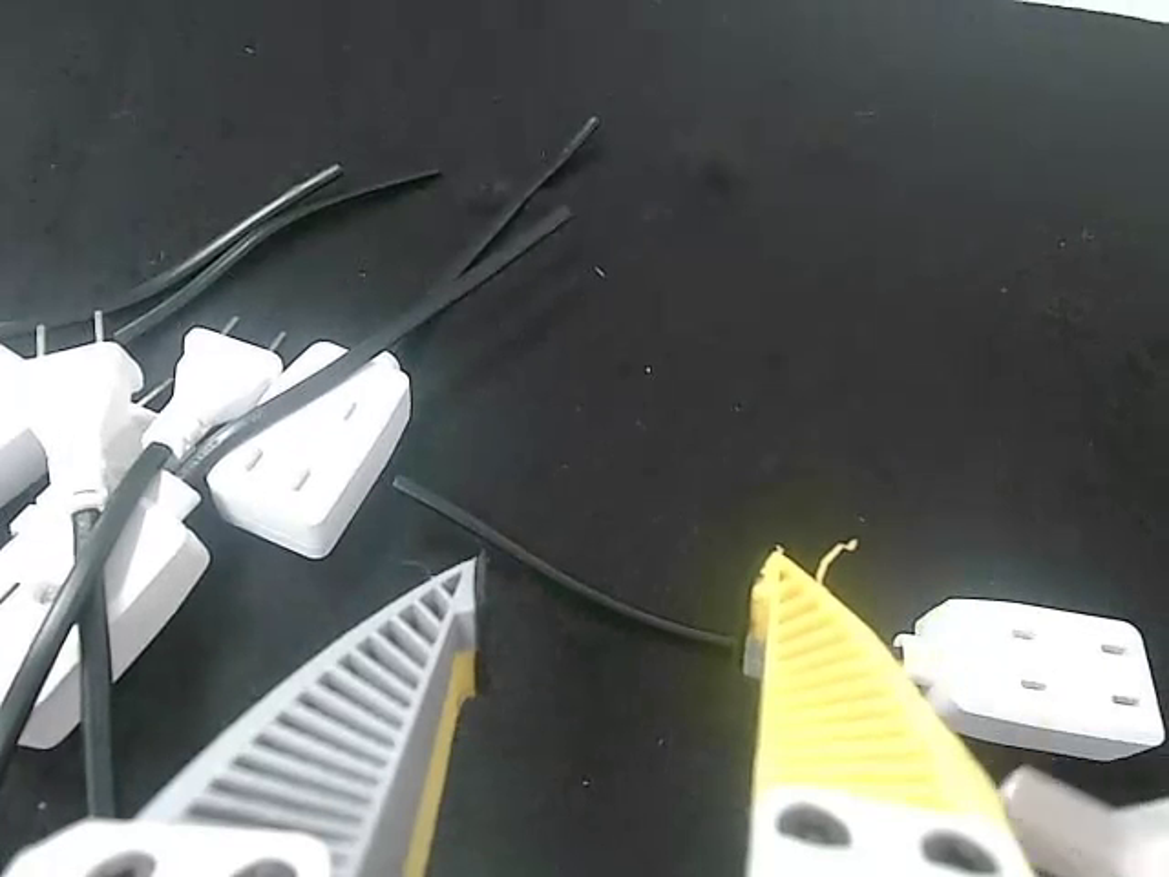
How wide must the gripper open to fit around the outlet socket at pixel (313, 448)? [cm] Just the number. 2.8
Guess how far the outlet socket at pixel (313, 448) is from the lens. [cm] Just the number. 19.4
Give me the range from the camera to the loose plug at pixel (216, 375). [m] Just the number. 0.201
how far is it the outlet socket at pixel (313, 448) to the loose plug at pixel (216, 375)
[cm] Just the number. 3.1
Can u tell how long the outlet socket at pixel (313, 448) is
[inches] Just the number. 1.9
